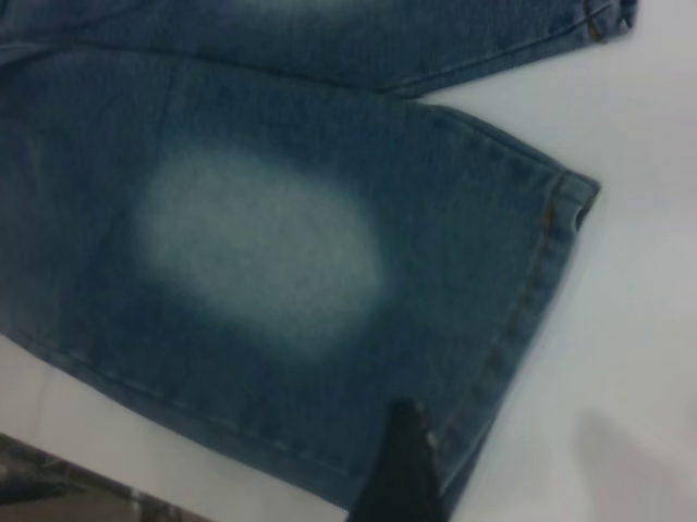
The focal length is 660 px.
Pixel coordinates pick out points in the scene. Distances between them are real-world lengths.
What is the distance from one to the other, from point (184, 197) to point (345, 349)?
143 mm

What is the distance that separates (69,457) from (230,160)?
20.6 centimetres

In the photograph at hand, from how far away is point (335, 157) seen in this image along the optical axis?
36.7cm

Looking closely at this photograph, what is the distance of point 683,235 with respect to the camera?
29.2 centimetres

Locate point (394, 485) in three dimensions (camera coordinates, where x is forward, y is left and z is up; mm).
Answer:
(92, -7, -30)

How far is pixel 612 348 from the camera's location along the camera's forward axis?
295 millimetres

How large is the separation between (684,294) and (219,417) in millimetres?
240

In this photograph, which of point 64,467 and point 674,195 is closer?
point 674,195

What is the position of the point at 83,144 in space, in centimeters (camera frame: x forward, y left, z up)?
(44.8, 17.4, 8.3)

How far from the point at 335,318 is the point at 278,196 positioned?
3.16 inches

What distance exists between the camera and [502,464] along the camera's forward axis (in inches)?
12.05

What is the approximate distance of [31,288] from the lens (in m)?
0.444

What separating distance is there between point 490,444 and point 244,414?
13.2 cm

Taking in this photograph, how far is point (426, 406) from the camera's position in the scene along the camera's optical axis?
1.055 feet

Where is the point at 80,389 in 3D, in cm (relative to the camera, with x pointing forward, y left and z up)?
(41.3, 16.2, -7.6)

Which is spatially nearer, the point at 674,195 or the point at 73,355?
the point at 674,195

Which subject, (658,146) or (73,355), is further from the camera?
(73,355)

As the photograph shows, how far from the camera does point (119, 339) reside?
1.335ft

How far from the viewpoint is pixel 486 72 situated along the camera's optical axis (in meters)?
0.342

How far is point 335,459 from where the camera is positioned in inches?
13.18

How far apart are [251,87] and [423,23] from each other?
4.23 inches
